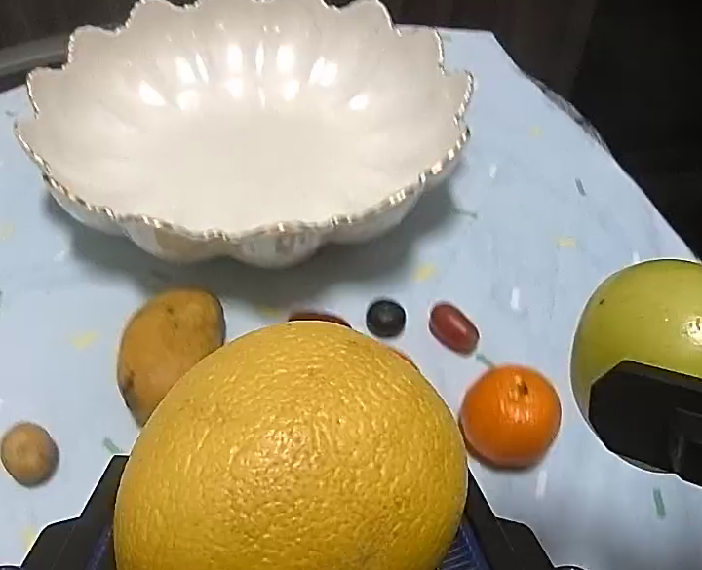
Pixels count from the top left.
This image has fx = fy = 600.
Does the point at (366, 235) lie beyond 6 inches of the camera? yes
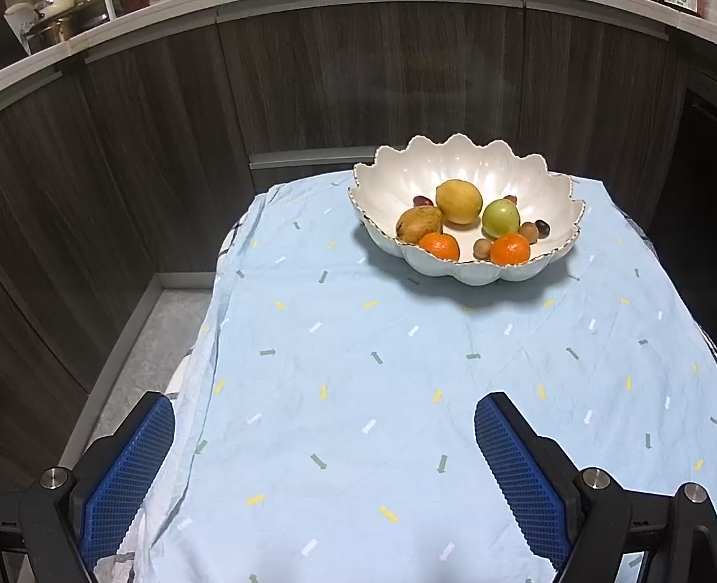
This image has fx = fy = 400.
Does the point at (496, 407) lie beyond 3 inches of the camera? yes
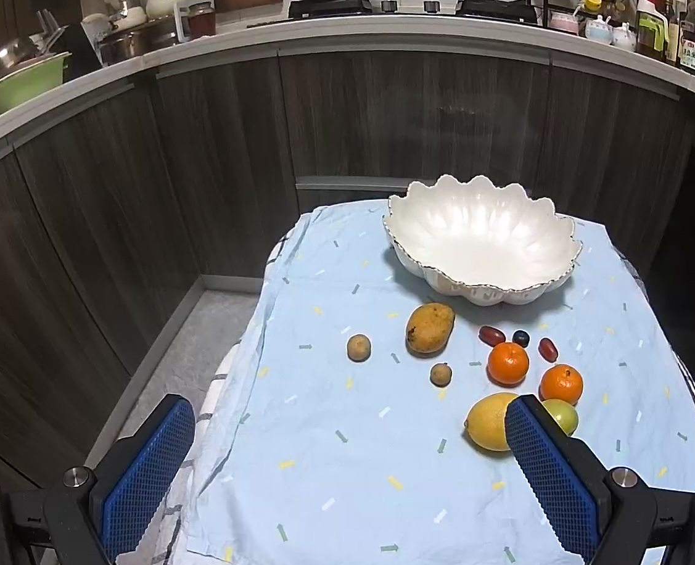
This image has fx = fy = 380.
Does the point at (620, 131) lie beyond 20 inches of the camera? yes
